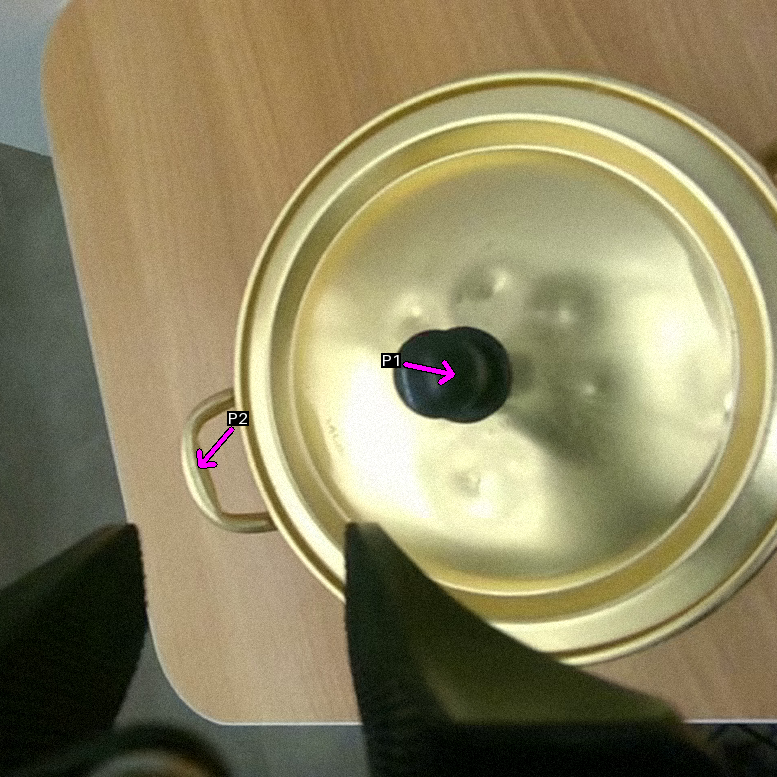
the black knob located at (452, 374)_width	1.3 inches
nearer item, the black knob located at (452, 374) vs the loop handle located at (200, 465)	The black knob
